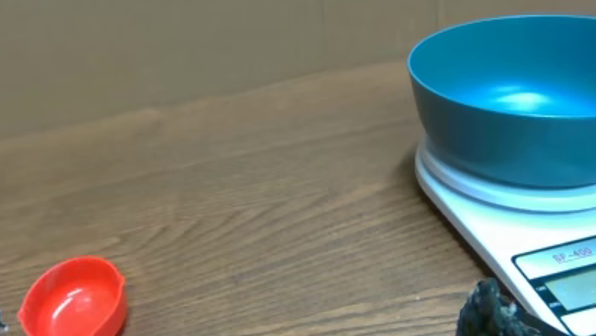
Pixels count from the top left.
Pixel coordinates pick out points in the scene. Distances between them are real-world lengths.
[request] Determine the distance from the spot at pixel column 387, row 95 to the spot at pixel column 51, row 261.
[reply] 376mm
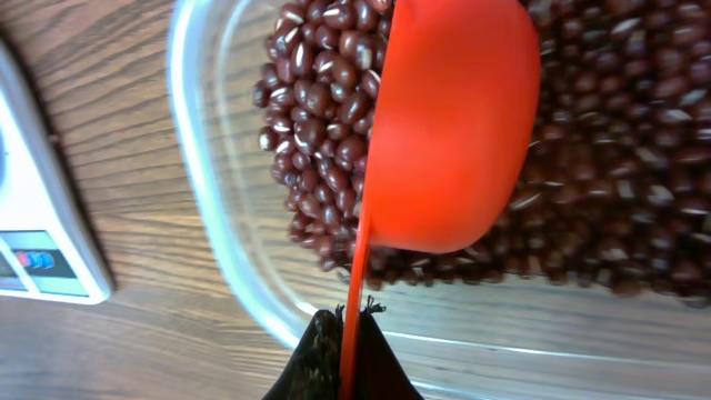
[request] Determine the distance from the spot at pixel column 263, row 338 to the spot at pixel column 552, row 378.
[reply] 156mm
